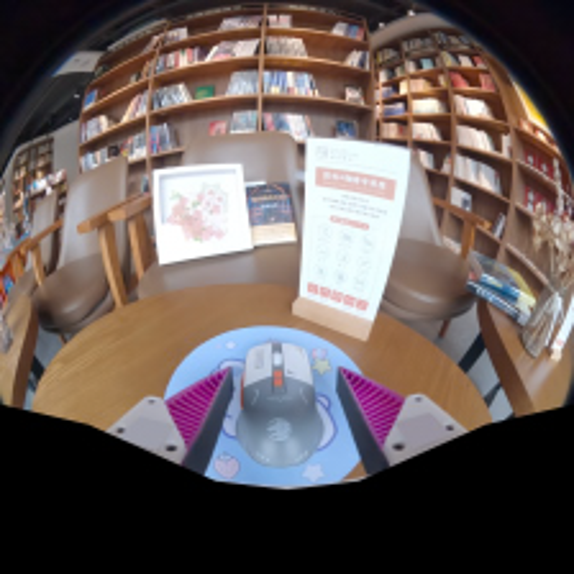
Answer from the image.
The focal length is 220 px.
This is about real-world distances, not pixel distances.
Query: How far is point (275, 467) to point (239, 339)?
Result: about 15.2 cm
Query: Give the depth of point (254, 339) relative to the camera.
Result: about 25.3 cm
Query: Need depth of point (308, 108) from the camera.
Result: about 140.8 cm
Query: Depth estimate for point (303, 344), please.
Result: about 25.0 cm
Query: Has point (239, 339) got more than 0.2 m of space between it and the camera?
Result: yes
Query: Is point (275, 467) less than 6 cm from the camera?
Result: no
